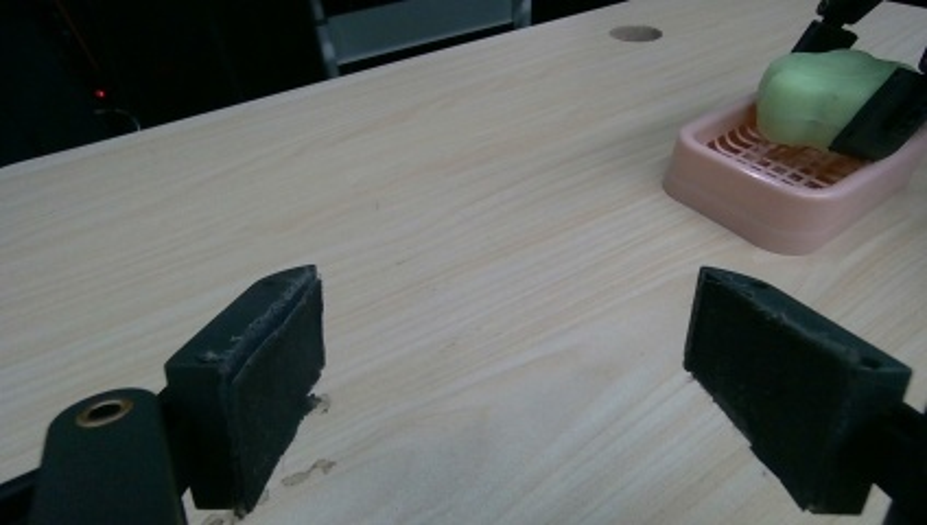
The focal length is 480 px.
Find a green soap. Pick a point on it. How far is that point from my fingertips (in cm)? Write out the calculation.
Where the fingertips would meet: at (504, 294), depth ≈ 11.4 cm
Green soap: at (818, 86), depth ≈ 22.9 cm
Forward = object depth - fingertip depth = 22.9 - 11.4 = 11.5 cm
Right of the fingertips ≈ 16.3 cm
Down from the fingertips ≈ -9.3 cm
Straight-line distance = √(forward² + right² + down²) = √(11.5² + 16.3² + (-9.3)²) = 22.0 cm
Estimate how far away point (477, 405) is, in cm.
18.6
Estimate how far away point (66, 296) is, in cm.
24.5
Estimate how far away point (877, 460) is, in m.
0.064
